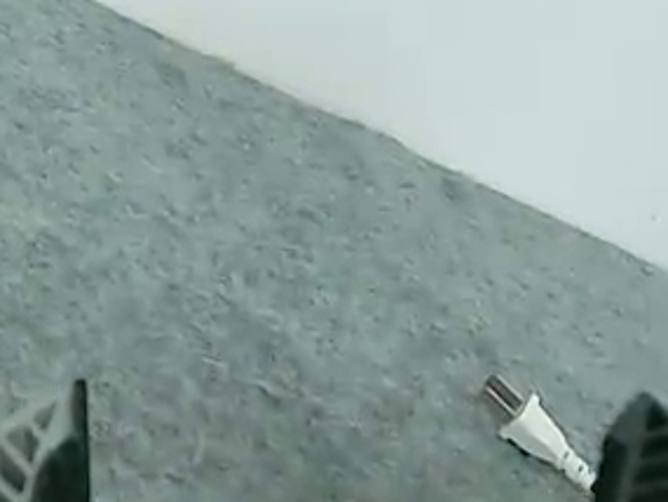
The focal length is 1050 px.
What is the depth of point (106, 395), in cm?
29.6
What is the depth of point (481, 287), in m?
0.481
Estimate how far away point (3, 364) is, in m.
0.282
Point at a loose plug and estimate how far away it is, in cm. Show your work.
Location: (530, 428)
Edges: (490, 376), (567, 480)
Size in pixels = sqrt((567 - 490)**2 + (480 - 376)**2) = 129 px
Actual size ~ 4.9 cm
Distance from the camera = focal length * actual size / size in pixels = 1050 * 4.9 / 129 = 39.9 cm
